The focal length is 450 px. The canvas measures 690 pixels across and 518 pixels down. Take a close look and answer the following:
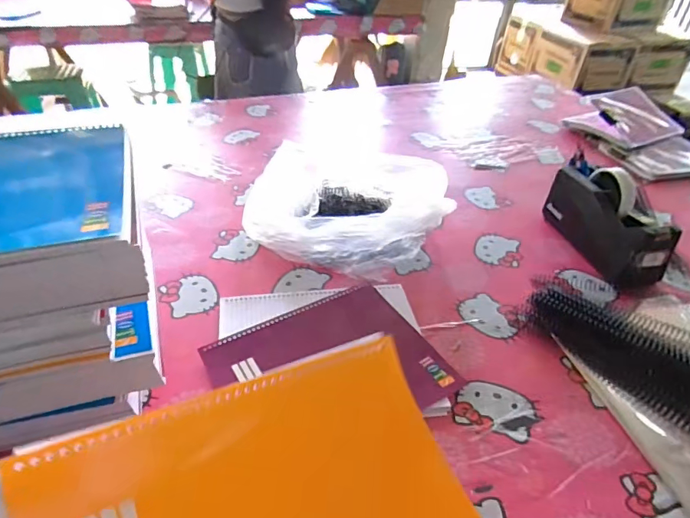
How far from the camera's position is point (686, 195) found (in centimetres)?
91.5

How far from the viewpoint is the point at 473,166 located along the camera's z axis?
0.952 metres

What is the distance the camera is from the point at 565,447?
0.470m

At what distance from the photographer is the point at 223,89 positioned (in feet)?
5.755

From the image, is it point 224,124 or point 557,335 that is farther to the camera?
point 224,124

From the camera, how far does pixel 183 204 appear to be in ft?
2.567

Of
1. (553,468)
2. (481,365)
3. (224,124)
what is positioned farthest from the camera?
(224,124)

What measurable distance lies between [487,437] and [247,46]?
1.633m

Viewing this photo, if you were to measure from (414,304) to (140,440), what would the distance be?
0.425 m

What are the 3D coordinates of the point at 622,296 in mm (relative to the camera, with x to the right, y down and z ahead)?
(396, 54, 669)

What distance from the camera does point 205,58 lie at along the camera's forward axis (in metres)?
2.634

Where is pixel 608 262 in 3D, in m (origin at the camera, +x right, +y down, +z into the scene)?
(0.379, 0.006, 0.678)

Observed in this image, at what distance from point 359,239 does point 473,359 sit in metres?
0.224

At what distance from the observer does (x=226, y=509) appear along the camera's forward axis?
272 mm

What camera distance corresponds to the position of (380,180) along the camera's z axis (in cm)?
79.2

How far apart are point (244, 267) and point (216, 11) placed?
1.357 metres

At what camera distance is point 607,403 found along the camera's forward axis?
51.5 cm

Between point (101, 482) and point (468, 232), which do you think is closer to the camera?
point (101, 482)

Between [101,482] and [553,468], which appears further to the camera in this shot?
[553,468]

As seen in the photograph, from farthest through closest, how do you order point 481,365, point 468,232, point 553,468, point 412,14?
point 412,14
point 468,232
point 481,365
point 553,468

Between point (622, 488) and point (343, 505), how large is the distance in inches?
12.30

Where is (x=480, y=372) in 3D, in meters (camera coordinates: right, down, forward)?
(0.159, 0.134, 0.537)

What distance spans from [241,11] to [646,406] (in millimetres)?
1663
